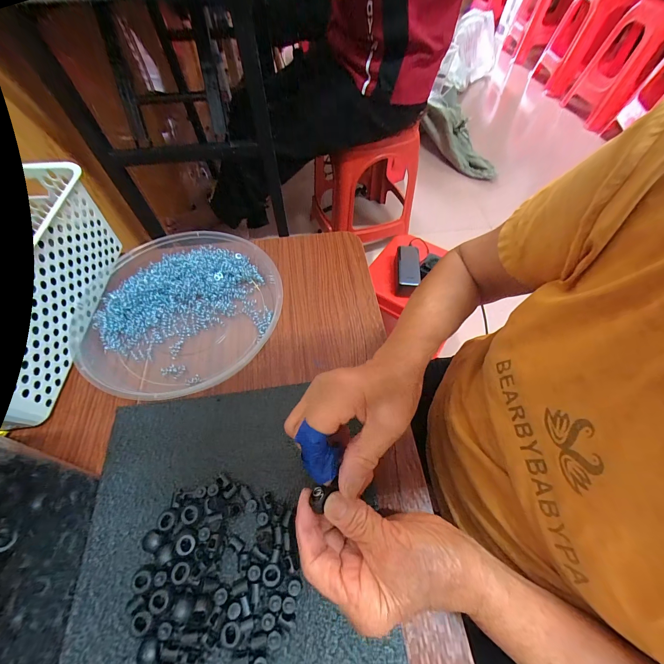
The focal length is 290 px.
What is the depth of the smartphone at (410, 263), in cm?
71.3
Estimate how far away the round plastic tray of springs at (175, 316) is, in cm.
36.3
